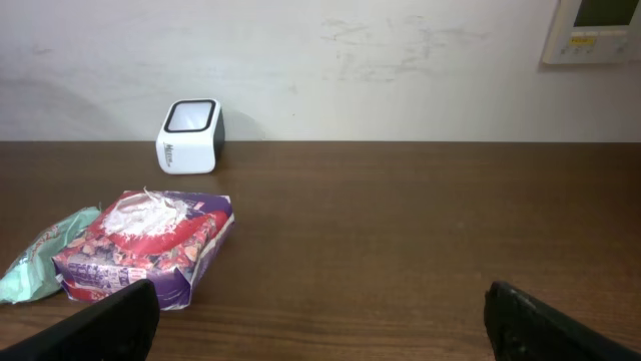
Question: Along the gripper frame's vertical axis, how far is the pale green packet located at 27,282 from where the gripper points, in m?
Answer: 0.13 m down

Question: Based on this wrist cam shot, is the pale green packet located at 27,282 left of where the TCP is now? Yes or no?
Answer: yes

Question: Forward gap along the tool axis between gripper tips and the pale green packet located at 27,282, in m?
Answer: approx. 0.15 m

